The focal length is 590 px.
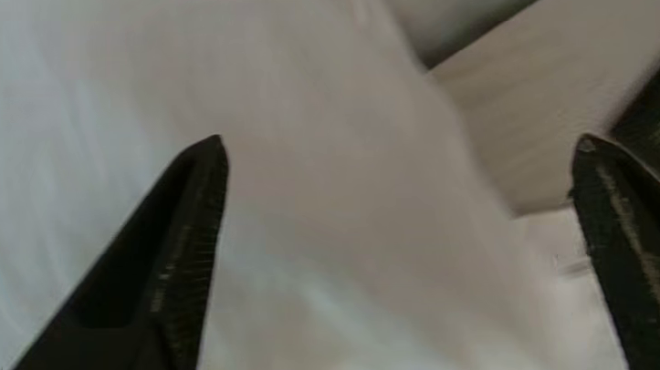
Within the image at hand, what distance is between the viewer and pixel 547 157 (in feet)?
1.09

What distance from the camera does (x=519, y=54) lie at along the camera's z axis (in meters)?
0.35

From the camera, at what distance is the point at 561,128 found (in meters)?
0.33

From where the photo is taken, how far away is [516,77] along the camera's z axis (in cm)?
34.4

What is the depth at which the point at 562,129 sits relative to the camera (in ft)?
1.09

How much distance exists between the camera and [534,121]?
0.34m

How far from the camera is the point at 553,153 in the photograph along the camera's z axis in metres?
0.33
